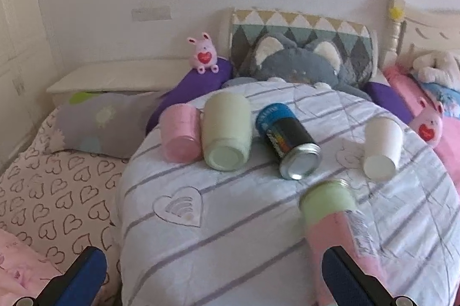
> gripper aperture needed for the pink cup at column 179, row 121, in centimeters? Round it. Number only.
6
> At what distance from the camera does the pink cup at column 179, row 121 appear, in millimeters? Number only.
363
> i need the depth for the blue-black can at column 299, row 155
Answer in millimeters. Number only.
314
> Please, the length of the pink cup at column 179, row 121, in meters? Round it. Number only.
0.09
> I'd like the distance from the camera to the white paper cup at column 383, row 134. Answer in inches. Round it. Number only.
13
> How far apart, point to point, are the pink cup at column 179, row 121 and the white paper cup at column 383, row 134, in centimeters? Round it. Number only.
30
